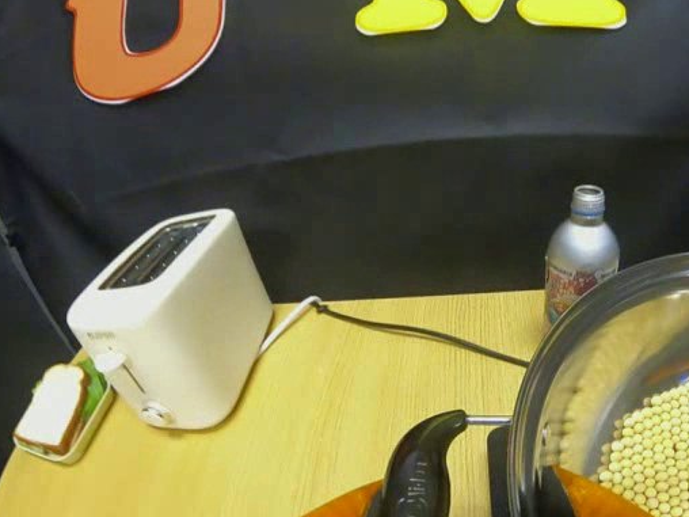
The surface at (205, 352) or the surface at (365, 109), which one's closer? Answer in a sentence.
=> The closer one is the surface at (205, 352).
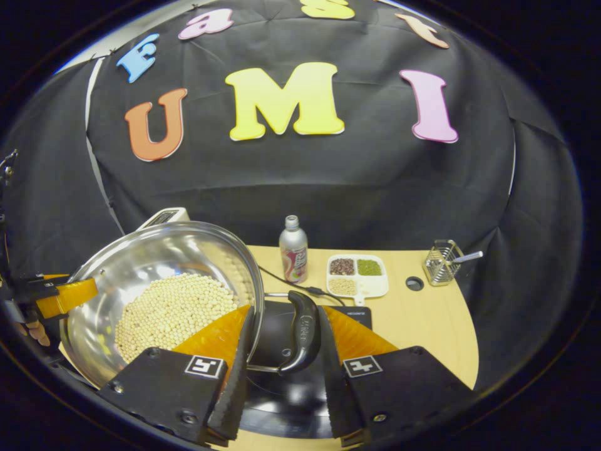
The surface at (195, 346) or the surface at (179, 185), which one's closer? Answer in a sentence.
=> The closer one is the surface at (195, 346).
